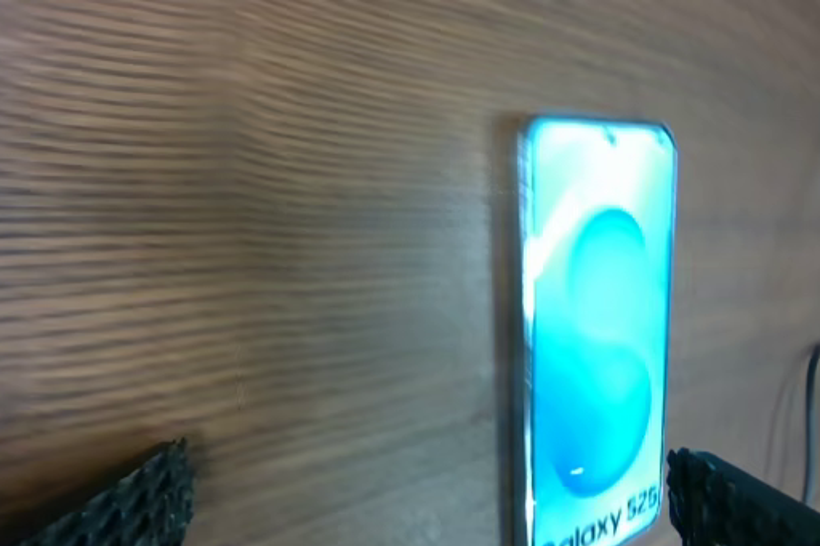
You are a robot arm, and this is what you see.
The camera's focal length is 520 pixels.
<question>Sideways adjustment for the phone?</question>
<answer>4.6 cm right</answer>
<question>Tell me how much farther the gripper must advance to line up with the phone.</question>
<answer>roughly 8.3 cm</answer>
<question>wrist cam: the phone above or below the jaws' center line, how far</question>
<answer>3.9 cm up</answer>
